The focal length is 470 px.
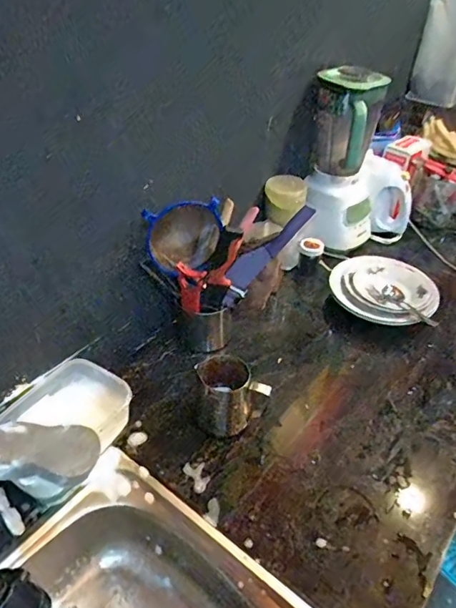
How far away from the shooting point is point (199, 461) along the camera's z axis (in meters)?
0.73

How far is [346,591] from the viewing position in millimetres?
592

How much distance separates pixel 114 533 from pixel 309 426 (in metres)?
0.35

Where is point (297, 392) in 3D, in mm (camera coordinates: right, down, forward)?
(125, 158, 838)

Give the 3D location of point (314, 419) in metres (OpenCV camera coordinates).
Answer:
(0.148, 0.199, 0.804)

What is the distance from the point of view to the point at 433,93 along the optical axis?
139.1 cm

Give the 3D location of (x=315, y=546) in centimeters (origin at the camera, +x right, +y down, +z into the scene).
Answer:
(11.9, 32.9, 63.3)

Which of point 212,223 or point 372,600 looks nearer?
point 372,600

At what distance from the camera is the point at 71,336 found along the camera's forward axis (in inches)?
30.90

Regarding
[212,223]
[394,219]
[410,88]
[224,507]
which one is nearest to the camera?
[224,507]

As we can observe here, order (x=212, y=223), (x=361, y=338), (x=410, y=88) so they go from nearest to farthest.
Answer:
(x=212, y=223) → (x=361, y=338) → (x=410, y=88)

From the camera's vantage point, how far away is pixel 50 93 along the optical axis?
2.316ft

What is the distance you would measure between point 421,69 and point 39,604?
59.47 inches

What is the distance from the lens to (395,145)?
3.937 ft

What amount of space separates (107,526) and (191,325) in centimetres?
36.9

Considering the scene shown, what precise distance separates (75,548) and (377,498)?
1.502 feet

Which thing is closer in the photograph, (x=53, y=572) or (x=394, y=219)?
(x=53, y=572)

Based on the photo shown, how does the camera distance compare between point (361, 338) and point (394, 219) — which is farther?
point (394, 219)

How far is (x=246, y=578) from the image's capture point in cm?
59.8

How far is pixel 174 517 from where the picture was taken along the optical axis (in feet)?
2.15

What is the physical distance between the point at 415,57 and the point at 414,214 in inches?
19.66

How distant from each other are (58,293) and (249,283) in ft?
1.06

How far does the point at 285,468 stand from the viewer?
708 mm
